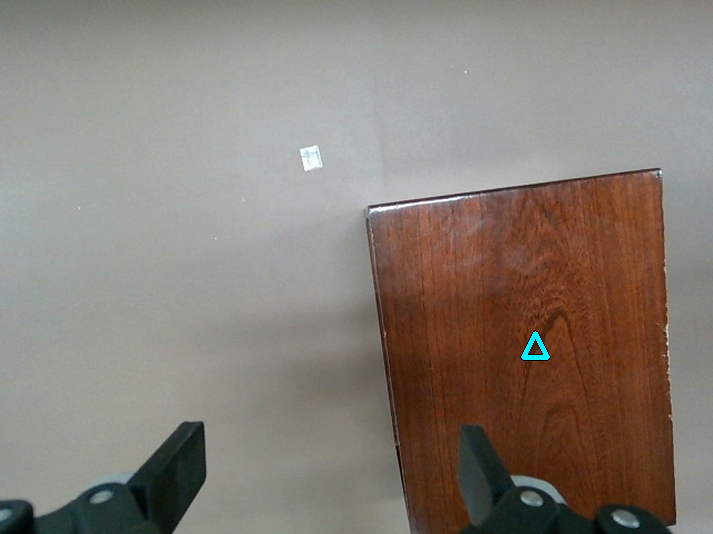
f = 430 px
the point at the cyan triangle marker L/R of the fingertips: Right.
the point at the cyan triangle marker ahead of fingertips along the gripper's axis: 8.7 inches.
